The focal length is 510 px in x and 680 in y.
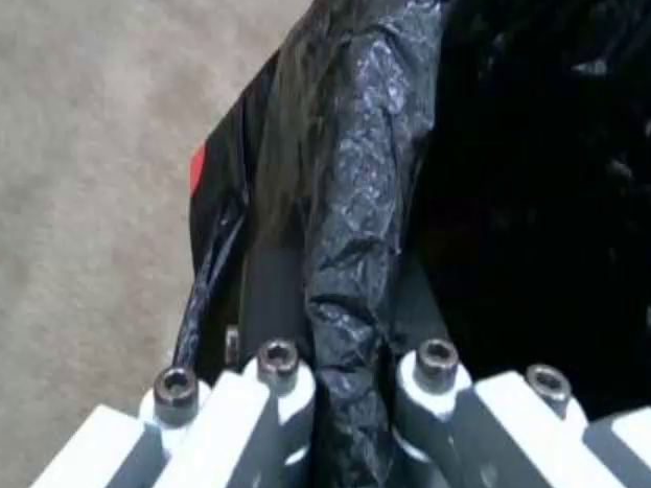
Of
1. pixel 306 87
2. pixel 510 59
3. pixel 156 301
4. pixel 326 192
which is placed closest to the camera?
pixel 326 192

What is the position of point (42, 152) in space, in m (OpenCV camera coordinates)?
(-0.310, -0.076, 0.533)

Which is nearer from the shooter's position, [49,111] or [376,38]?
[376,38]

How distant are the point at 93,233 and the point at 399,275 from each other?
0.475 metres

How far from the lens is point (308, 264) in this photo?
106 millimetres

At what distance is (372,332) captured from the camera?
0.101 m

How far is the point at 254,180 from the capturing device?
0.159 m

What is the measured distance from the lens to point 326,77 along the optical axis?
0.128 metres

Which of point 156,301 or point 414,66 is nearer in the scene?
point 414,66

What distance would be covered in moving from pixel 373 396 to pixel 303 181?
4.7cm

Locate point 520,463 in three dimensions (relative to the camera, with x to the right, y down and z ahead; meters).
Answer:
(0.027, 0.023, 0.073)

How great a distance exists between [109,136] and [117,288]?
16.3cm

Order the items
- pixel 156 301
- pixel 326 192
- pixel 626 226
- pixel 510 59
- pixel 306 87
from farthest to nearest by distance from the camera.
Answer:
pixel 156 301 > pixel 626 226 > pixel 510 59 > pixel 306 87 > pixel 326 192

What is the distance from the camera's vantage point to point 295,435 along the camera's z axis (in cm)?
9.1

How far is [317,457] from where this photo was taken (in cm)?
9.6

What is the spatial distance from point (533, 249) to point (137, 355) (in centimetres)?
36.9

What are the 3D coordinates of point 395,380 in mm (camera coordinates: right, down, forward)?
(13, 20, 99)

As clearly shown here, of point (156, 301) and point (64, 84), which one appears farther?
point (64, 84)

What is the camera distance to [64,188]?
20.61 inches

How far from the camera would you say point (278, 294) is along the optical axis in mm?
111

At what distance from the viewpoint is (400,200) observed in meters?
0.110

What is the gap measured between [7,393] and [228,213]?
34.9 cm
